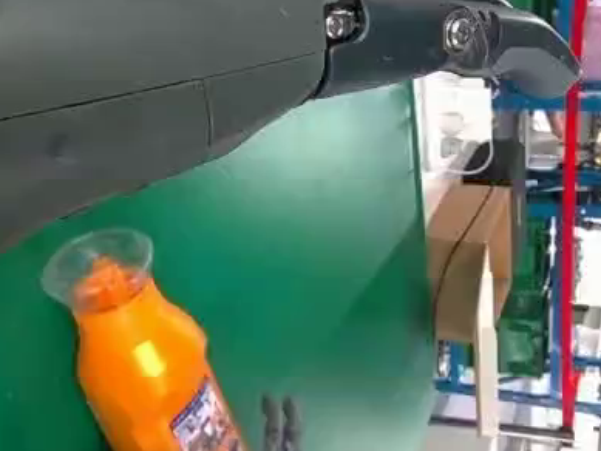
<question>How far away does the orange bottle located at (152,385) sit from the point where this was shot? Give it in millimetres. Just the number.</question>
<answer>421</answer>
